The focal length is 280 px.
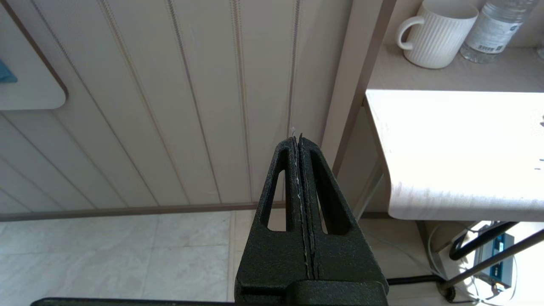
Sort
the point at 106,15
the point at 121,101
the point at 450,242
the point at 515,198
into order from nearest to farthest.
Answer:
the point at 515,198 < the point at 106,15 < the point at 121,101 < the point at 450,242

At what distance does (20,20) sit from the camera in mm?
570

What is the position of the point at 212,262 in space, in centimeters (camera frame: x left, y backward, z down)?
(21.3, -105.0, 39.0)

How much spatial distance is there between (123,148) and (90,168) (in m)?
0.19

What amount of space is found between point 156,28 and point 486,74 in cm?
66.2

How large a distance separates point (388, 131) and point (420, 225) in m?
0.89

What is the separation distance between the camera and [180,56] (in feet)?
2.08

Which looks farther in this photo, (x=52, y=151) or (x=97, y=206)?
(x=97, y=206)

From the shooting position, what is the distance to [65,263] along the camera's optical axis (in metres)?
1.08

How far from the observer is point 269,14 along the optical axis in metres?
0.56

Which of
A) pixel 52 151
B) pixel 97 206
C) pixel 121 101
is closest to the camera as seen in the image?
pixel 121 101

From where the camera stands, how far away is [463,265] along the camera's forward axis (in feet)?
3.38

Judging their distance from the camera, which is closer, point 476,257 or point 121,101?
point 121,101

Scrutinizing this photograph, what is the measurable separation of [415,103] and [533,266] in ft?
3.54

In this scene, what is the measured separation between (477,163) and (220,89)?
0.56 meters

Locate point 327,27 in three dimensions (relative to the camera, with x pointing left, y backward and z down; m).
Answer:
(-0.126, -0.586, -0.281)

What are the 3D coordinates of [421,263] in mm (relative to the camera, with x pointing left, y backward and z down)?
(-579, -1037, 394)

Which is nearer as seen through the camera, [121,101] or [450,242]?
[121,101]

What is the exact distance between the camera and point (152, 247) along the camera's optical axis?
109.8 cm

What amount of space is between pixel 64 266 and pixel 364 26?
1.29 meters

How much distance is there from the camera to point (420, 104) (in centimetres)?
45.7

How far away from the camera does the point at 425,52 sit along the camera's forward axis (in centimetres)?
50.2

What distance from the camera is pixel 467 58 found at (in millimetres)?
542
